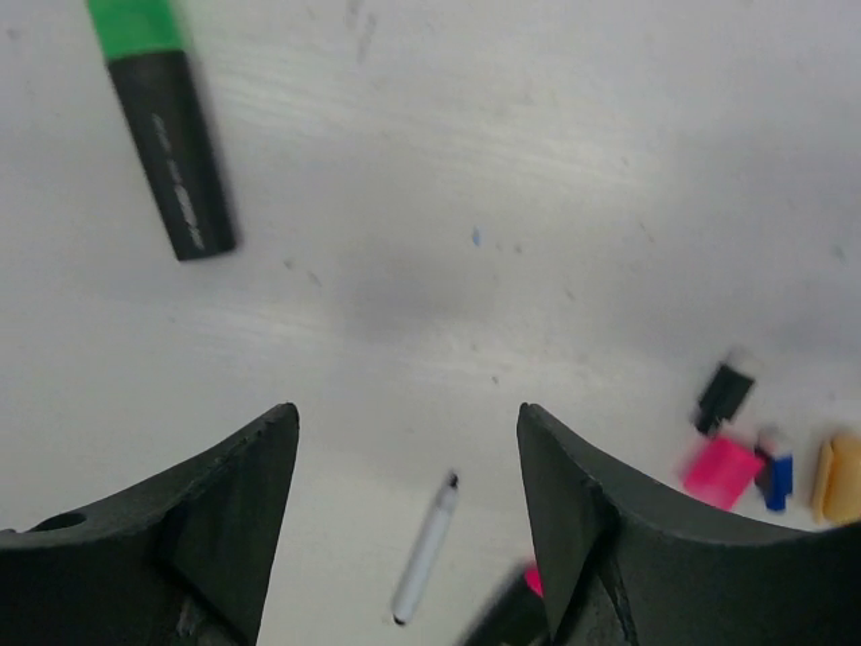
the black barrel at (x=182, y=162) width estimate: 25 mm
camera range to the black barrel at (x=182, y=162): 191 mm
